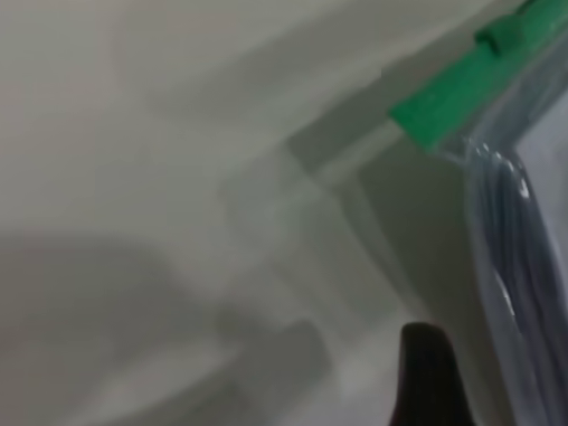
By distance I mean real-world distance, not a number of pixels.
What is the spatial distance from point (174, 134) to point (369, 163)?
2.14 inches

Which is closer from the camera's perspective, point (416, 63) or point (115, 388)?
point (115, 388)

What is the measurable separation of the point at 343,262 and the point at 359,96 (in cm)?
4.4

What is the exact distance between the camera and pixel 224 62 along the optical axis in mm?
157

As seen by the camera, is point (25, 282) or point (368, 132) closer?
point (25, 282)

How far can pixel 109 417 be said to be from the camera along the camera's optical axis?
0.136 meters

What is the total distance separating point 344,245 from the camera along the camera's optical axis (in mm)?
170

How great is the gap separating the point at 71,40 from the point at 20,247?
0.042 m

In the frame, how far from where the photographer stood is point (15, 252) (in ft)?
0.434

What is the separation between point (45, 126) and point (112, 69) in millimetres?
18

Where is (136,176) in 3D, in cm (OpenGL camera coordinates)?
(-3.0, 0.8, -14.3)

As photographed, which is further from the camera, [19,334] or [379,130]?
[379,130]

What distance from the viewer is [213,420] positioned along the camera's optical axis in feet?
0.478

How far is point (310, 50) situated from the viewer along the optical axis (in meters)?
0.170

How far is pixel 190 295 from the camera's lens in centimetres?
14.5

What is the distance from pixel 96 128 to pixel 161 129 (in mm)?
13

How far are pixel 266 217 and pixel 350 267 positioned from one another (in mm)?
26

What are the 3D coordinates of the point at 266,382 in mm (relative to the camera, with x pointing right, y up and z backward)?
(-4, -37, -151)

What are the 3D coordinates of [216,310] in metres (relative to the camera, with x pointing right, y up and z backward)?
(-0.015, -0.021, -0.148)

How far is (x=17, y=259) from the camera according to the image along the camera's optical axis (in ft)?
0.434

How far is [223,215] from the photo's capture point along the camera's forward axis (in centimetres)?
15.1
